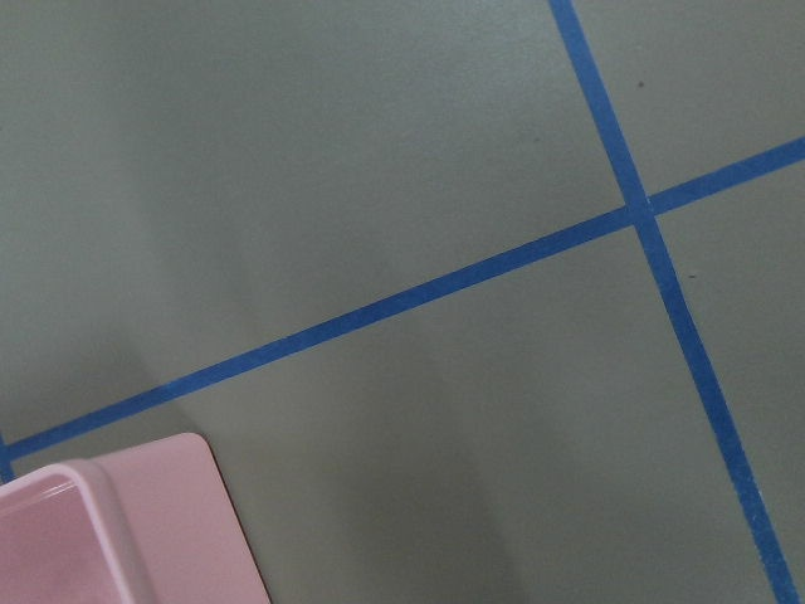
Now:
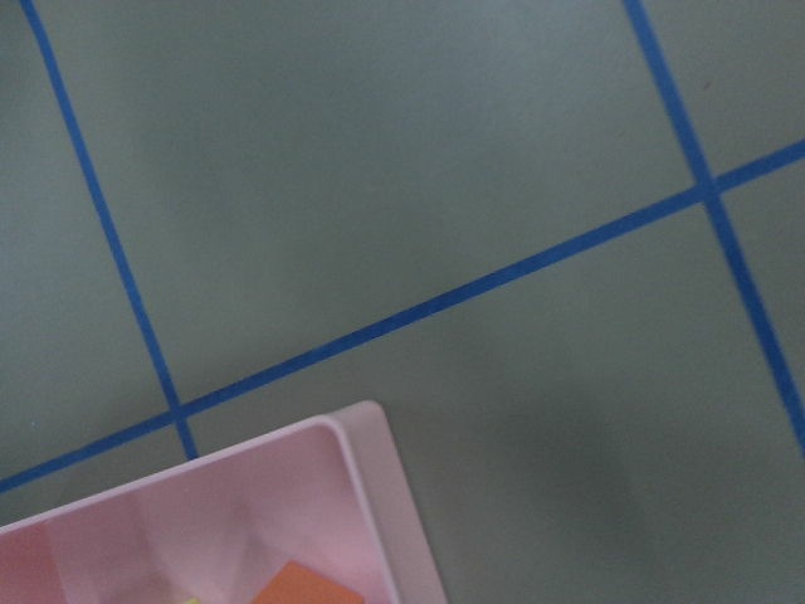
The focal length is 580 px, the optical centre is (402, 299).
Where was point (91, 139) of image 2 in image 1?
out of view
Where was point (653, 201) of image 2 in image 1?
[574, 224]
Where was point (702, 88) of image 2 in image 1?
[635, 86]
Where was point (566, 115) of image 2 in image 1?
[472, 115]
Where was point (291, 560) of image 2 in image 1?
out of view
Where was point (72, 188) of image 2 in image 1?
out of view
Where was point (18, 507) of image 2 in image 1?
out of view
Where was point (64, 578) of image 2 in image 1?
out of view
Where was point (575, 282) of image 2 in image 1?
[479, 320]
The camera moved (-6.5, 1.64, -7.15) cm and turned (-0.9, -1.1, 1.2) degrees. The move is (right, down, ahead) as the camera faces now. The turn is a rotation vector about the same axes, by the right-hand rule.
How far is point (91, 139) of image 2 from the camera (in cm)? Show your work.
Match in image 1: out of view, so can't triangulate
Depth by eye ≈ 45.3 cm
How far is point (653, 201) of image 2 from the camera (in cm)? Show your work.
Match in image 1: (574, 224)
Lens distortion: small
Corrected for the turn = (574, 224) rotated by (0.9, 1.1, -1.2) degrees = (585, 211)
Parallax in x = 585 − 653 = -68 px
Pixels from centre = 585 − 402 = 183 px
Depth = (focal length × move right − pixels from centre × move ahead) / parallax = (580 × (-6.5) − 183 × (-7.15)) / (-68) = (-3770 − (-1308.45)) / (-68) = -2461.55 / (-68) = 36.2 cm
